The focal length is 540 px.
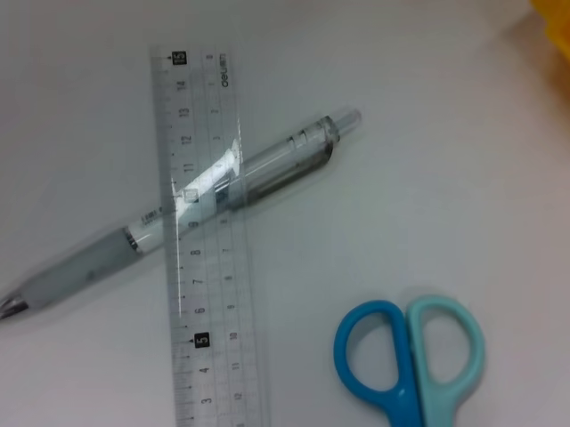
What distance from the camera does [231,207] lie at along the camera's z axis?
0.19 meters

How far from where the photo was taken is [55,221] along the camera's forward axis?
191 millimetres

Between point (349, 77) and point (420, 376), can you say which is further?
point (349, 77)

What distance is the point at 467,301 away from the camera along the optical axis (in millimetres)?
196

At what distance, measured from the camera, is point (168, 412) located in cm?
18.0

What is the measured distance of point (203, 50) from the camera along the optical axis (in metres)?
0.21

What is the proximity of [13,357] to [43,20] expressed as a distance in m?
0.12

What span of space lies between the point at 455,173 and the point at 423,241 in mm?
30

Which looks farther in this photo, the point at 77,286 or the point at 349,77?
the point at 349,77

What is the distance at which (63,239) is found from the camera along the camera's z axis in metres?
0.19

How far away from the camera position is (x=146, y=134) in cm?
20.0

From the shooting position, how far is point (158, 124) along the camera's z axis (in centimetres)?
20.1

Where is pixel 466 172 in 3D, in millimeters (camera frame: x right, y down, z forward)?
(67, -16, 206)

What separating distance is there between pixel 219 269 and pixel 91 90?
8.4 cm

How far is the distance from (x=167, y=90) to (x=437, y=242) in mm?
116

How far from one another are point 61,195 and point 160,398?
7.9 centimetres

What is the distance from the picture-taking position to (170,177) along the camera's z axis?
0.19 m

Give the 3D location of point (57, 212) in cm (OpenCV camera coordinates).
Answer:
(-8.3, -0.1, 19.2)

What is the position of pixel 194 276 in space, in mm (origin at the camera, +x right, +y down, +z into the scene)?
(-34, 22, 189)

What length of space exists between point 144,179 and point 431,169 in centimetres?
10.7
